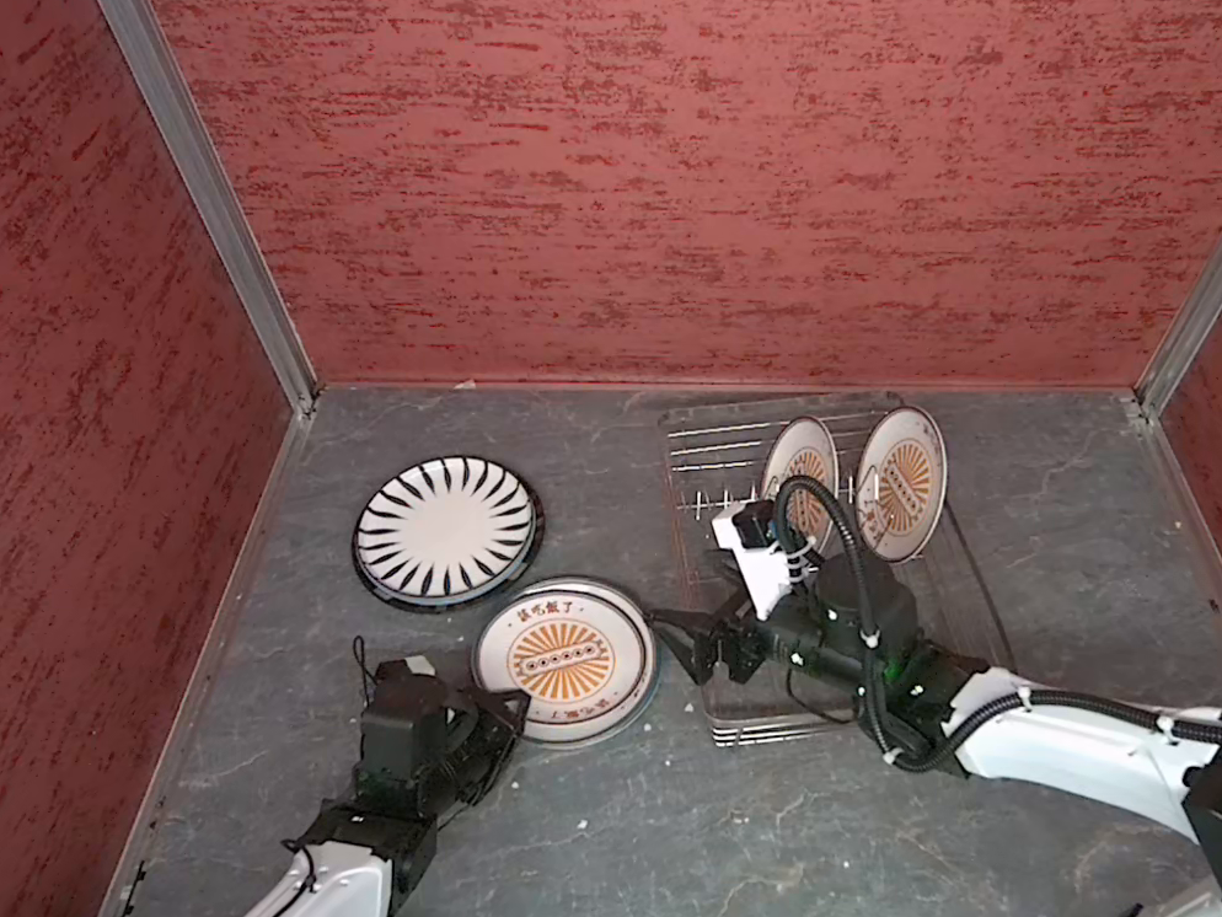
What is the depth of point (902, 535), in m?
1.02
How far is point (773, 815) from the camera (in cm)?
86.9
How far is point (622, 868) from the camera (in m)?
0.84
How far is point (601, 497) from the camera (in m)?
1.13
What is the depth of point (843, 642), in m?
0.66
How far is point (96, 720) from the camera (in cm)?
84.1
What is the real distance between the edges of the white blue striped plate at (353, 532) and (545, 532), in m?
0.23
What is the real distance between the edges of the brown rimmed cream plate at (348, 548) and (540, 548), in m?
0.22
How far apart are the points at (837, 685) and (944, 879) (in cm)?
27.9
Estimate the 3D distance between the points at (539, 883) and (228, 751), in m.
0.35
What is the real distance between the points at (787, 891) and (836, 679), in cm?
25.8
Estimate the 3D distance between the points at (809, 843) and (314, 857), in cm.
45.7
